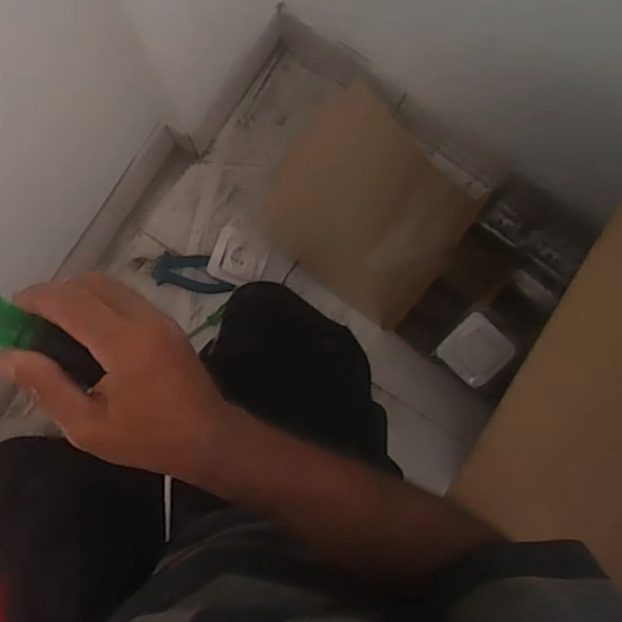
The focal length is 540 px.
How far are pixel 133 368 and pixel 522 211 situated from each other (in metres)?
0.662

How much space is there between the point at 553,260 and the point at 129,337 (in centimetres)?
68.5

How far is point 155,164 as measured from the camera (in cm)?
79.3

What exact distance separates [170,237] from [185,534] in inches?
16.93

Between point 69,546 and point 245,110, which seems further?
point 245,110

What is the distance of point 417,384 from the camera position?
0.786m

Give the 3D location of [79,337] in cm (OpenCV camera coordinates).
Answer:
(-12.3, 1.4, 28.6)

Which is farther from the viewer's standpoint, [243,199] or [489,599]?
[243,199]

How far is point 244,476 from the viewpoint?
0.318 m

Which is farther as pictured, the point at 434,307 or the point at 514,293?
the point at 514,293

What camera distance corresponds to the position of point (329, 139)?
2.793 ft

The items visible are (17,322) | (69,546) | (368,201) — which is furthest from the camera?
(368,201)

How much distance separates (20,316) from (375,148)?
2.091 feet

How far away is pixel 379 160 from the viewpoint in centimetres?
82.4

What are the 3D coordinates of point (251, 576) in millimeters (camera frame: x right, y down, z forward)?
(-44, 199, 402)

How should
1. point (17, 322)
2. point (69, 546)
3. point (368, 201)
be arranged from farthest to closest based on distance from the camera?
point (368, 201)
point (69, 546)
point (17, 322)

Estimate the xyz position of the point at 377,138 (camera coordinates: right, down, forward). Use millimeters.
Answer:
(102, -263, 818)

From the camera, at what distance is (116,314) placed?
29.2cm

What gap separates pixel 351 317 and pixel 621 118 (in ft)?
1.448

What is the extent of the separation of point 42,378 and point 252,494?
5.35 inches

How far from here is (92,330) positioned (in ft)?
0.942

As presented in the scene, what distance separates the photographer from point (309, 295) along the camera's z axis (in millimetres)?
839

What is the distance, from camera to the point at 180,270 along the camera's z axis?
32.81 inches
